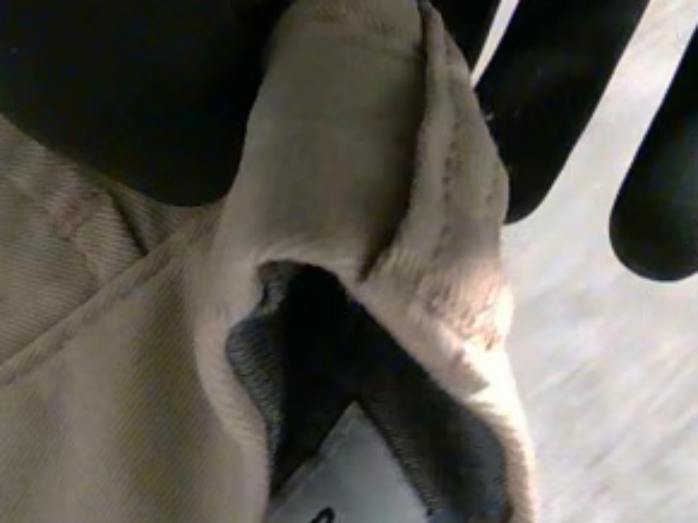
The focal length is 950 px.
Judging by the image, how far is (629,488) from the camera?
2.241 feet

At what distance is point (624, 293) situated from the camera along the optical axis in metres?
0.725

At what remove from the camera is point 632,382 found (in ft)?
2.315

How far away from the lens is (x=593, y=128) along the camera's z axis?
2.533 ft
